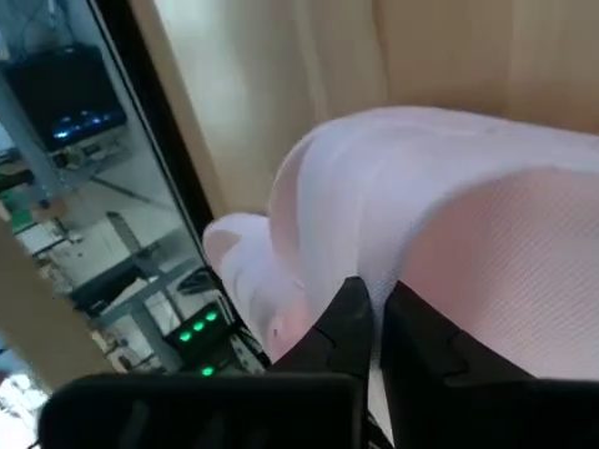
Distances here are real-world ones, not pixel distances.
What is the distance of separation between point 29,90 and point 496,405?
2814 mm

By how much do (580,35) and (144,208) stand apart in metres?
3.58

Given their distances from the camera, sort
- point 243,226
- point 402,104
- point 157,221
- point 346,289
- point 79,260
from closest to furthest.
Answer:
point 346,289, point 402,104, point 243,226, point 157,221, point 79,260

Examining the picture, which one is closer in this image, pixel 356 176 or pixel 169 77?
pixel 356 176

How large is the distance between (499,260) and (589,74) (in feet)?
0.20

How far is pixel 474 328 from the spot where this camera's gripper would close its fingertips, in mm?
39

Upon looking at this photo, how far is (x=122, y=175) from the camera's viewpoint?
10.952 feet

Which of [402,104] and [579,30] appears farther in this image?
[402,104]

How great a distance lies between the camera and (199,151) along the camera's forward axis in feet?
0.98

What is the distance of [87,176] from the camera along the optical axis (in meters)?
3.01

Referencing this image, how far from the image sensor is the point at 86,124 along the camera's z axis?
2556mm

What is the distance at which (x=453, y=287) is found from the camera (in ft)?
0.39

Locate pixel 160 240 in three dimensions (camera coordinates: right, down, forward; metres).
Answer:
(-1.176, 0.135, 3.554)

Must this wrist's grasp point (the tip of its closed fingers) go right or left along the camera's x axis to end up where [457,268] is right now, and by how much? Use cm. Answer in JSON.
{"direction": "right", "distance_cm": 2.7}

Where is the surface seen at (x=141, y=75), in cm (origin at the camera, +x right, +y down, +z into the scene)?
(-10.2, -9.7, 27.3)

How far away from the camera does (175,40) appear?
25.0cm

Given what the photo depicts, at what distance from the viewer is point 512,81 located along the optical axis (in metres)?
0.13

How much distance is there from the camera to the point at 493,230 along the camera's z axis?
111 mm

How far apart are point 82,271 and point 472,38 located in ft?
16.99

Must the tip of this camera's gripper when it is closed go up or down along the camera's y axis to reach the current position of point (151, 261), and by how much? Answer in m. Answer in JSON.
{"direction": "down", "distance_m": 0.312}

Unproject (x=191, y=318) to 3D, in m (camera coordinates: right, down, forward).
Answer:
(-0.853, 0.753, 3.296)

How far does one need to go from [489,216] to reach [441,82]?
0.198 feet

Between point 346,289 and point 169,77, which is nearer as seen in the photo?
point 346,289

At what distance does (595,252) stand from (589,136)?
0.03 metres

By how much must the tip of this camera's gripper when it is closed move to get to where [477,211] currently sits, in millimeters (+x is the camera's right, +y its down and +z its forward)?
(31, -24, 3)

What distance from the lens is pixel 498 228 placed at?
11.1cm

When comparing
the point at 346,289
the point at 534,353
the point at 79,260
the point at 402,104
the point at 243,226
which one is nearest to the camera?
the point at 346,289
